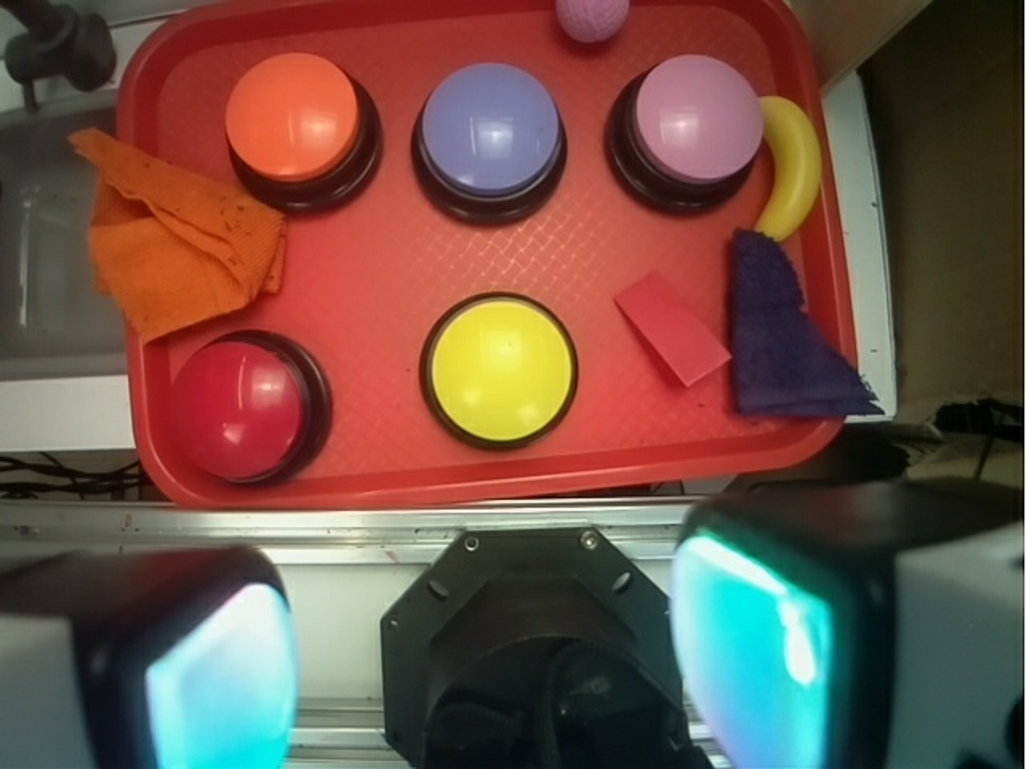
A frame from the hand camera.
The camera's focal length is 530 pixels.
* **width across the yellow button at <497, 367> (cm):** 8
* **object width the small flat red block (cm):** 3
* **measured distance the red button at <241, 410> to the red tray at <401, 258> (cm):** 12
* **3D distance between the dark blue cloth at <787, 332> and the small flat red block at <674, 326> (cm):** 6
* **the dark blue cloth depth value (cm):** 29
